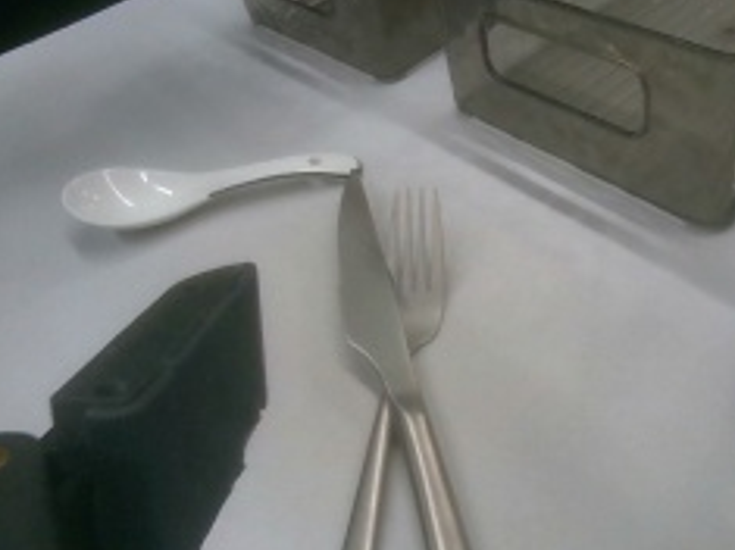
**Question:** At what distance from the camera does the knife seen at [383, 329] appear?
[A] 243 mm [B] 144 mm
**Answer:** A

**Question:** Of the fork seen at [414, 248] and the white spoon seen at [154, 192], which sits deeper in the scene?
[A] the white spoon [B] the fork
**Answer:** A

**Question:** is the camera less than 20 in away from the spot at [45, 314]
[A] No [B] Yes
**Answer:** B

